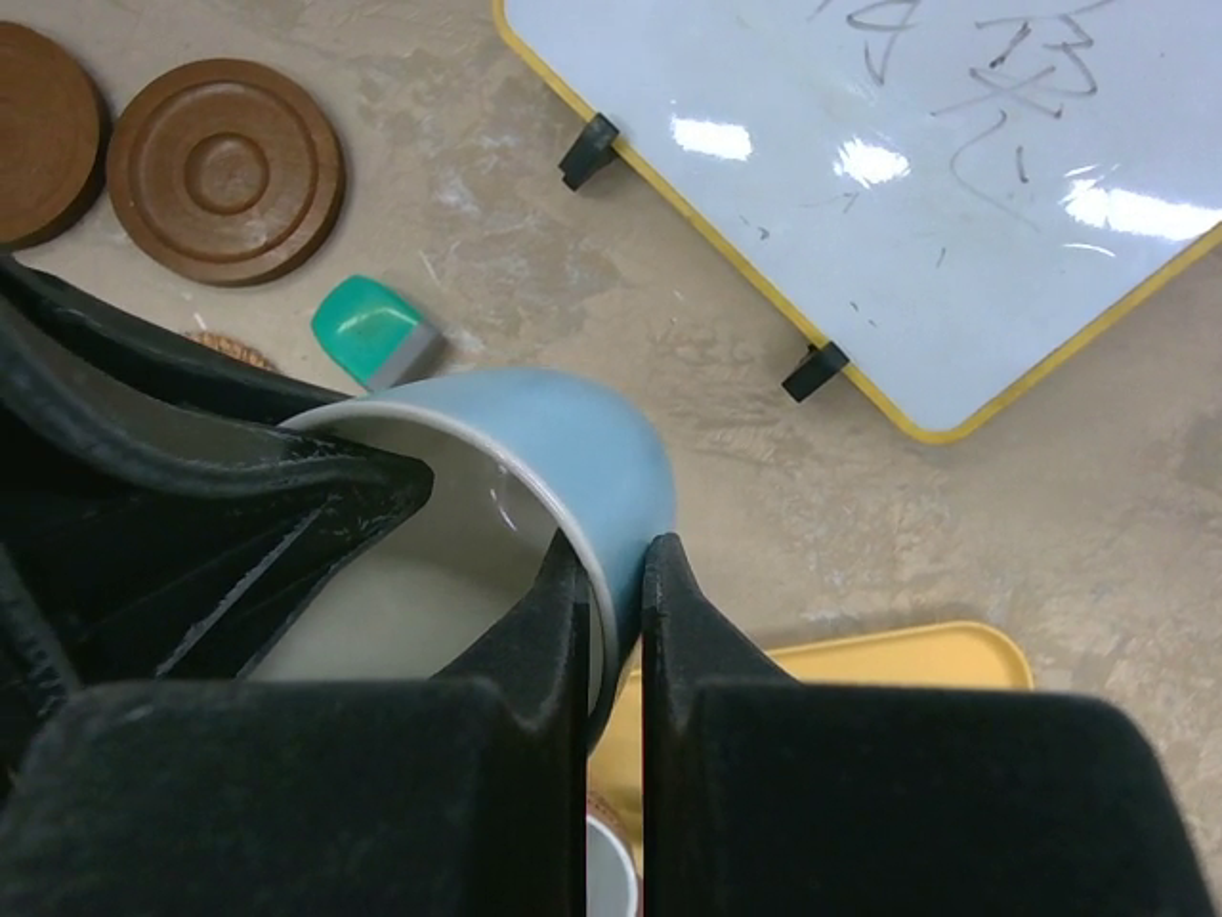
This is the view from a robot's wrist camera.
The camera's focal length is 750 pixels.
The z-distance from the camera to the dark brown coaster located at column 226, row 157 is 36.0 centimetres.
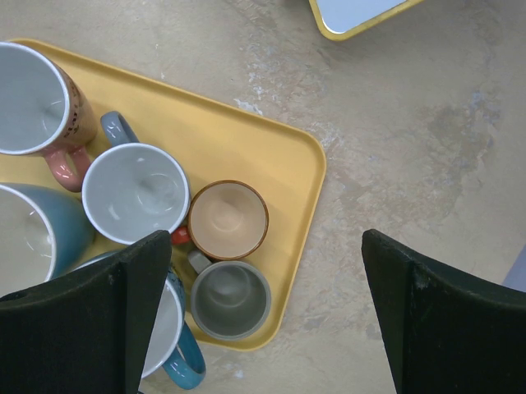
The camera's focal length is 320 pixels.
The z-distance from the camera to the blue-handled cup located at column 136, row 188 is 25.4 centimetres.
